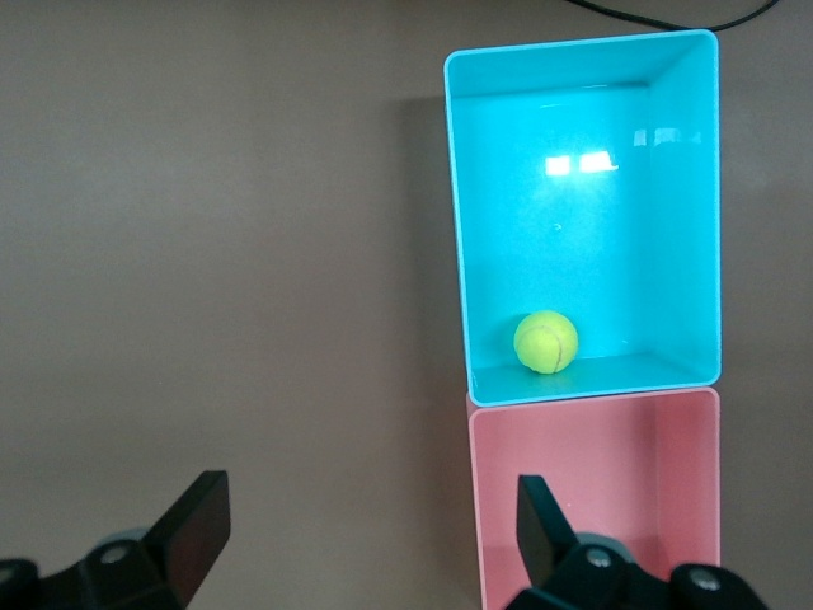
Now determine: the tennis ball at (546, 339) or the pink bin at (628, 463), which is farther from the camera? Return JSON. -> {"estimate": "pink bin"}
is the tennis ball at (546, 339) thinner than 10 centimeters across
Return JSON. -> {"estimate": true}
Guess how far the blue bin at (586, 140) is from the lens. (Unit: centimeters) Return JSON. -> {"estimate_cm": 53.5}
Judging by the image, how wide do you think the blue bin at (586, 140) is? (Unit: centimeters) Return JSON. -> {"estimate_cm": 25.0}
